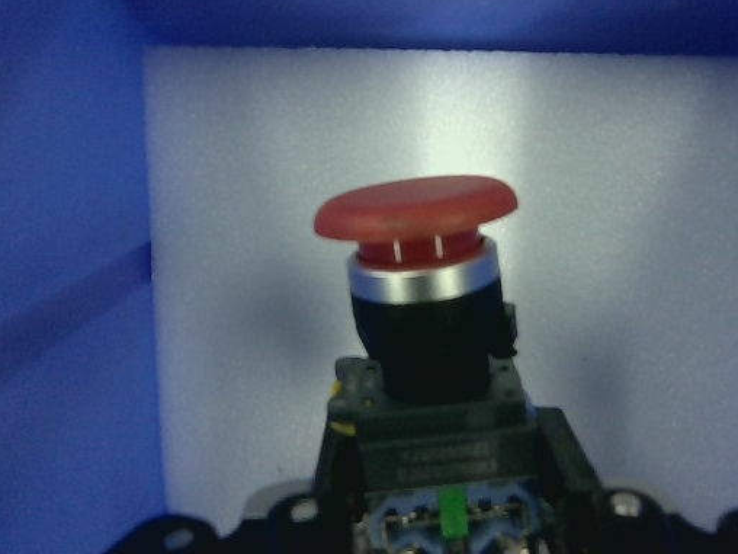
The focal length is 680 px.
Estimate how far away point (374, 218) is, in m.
0.13
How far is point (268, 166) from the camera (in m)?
0.18
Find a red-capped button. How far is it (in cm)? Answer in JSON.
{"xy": [413, 223], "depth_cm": 12.9}
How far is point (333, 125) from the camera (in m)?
0.18
